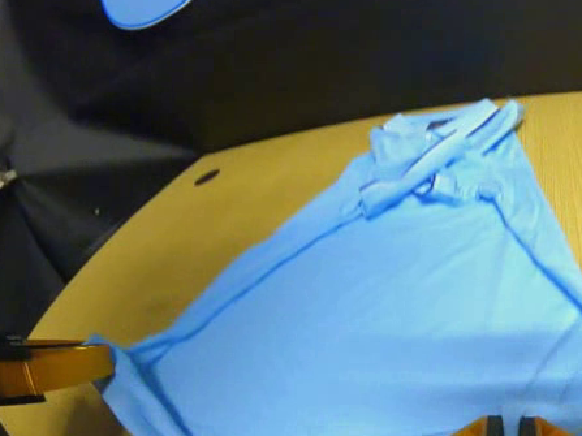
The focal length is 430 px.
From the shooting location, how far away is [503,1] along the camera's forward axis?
44.8 centimetres

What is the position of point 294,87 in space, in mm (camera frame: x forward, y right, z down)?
(692, -10, -244)

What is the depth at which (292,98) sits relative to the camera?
28.08 inches

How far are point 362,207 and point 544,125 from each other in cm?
26.9

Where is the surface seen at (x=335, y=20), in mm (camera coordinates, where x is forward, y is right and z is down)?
(561, 32, -324)

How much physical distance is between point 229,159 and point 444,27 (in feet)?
1.559

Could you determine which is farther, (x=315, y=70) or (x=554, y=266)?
(x=315, y=70)

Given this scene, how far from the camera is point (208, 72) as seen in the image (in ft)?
2.338

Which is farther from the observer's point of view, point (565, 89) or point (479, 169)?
point (565, 89)

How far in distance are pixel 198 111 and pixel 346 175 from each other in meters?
0.431

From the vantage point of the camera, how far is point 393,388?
228 millimetres

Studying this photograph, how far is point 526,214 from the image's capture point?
12.27 inches

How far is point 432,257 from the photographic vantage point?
32.0 centimetres

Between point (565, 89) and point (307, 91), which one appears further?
point (307, 91)

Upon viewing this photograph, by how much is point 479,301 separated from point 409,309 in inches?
2.01

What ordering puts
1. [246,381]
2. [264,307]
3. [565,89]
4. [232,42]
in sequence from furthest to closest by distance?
[232,42] → [565,89] → [264,307] → [246,381]

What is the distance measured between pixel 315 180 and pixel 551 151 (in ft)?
0.980

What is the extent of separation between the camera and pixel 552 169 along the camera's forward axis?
1.167ft

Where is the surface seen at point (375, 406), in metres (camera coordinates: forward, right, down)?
(0.222, 0.040, 0.125)

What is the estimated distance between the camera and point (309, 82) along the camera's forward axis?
67.3 centimetres

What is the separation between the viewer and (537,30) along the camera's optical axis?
1.505ft

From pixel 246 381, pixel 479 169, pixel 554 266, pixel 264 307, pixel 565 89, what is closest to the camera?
pixel 554 266

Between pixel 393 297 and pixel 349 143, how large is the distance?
38.1 centimetres
